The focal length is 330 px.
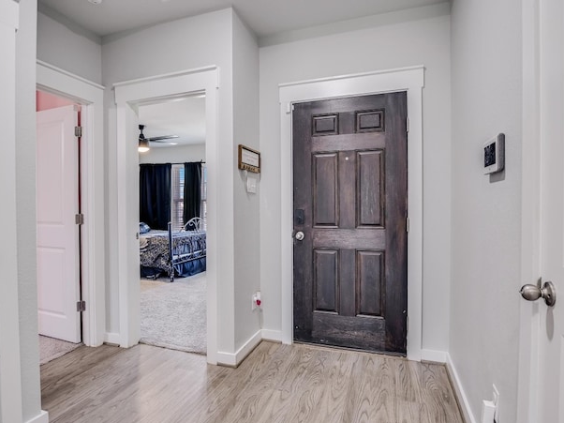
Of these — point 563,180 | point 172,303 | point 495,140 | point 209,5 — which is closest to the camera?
point 563,180

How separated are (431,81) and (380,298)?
1674mm

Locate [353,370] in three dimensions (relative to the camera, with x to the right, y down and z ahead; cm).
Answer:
(50, 112, 230)

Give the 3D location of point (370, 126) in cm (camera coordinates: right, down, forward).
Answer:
(68, -66, 252)

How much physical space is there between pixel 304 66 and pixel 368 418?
2.54 meters

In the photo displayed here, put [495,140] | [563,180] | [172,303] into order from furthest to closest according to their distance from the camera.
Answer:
[172,303] > [495,140] > [563,180]

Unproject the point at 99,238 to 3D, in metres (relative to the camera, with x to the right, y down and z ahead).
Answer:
(-1.52, 0.23, 2.68)

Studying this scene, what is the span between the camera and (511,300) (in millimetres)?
1210

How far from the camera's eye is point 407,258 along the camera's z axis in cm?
246

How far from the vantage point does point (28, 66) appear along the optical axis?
1635 millimetres

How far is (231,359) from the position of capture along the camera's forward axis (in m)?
2.36

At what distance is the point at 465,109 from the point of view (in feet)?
6.34

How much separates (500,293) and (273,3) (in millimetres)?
2316

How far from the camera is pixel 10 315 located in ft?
5.05

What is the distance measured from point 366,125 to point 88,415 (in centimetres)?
261

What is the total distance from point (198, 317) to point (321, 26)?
298 cm

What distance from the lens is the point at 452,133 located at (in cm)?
235

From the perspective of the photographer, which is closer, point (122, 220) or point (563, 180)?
point (563, 180)

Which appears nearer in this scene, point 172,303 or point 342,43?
point 342,43

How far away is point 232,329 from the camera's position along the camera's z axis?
7.78 feet

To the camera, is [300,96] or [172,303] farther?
[172,303]

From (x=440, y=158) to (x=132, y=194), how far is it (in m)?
2.44

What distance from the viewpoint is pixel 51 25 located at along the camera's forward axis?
2.33 metres
